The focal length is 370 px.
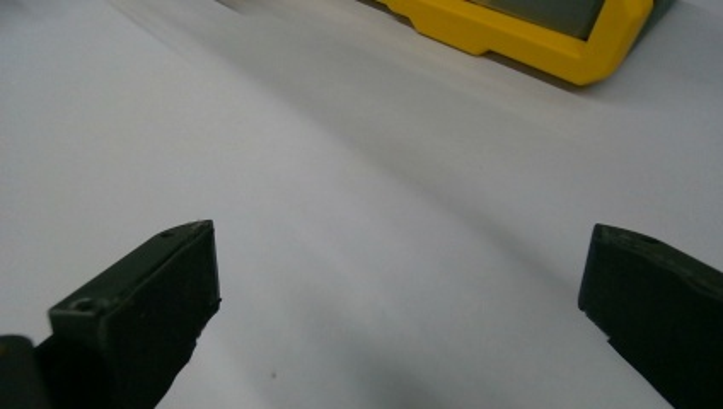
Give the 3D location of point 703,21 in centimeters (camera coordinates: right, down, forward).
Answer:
(22.4, -12.0, 24.2)

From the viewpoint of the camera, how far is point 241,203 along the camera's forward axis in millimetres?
187

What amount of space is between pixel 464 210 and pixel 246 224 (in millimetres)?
104

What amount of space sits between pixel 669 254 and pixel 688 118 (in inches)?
6.82

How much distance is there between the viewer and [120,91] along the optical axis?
0.827 feet

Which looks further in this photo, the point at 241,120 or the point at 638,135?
the point at 241,120

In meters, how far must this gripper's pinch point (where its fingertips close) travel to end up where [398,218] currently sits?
0.06

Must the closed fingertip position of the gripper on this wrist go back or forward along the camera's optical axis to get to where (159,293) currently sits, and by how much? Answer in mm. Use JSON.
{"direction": "back", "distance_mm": 46}

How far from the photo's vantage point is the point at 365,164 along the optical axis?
0.637 feet

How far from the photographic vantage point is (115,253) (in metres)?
0.18

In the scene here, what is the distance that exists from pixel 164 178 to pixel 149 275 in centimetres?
15.6

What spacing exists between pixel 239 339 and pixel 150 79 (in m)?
0.20

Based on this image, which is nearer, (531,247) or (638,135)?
(531,247)

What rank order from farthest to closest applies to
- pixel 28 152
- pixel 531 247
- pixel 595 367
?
pixel 28 152 → pixel 531 247 → pixel 595 367

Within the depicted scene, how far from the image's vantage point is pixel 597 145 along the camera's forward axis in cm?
18.8

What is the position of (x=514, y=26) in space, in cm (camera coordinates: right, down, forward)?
(9.1, -10.6, 21.8)

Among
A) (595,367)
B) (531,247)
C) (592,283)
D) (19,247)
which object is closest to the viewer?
(592,283)

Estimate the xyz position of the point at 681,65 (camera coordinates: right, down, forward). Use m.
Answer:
(0.190, -0.082, 0.218)

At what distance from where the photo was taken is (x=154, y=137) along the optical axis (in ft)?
0.73

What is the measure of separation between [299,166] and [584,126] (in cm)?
15.3

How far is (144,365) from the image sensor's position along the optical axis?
6.2 cm

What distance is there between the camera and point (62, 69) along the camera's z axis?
0.905 feet

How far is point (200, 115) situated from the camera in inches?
9.07

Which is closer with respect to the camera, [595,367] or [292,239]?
[595,367]

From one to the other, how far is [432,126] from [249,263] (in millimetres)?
120

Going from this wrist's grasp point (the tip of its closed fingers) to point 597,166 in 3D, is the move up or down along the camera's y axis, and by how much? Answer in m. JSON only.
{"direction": "up", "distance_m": 0.025}

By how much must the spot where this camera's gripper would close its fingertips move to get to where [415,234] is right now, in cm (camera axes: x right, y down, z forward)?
(1.6, 0.7, 5.5)
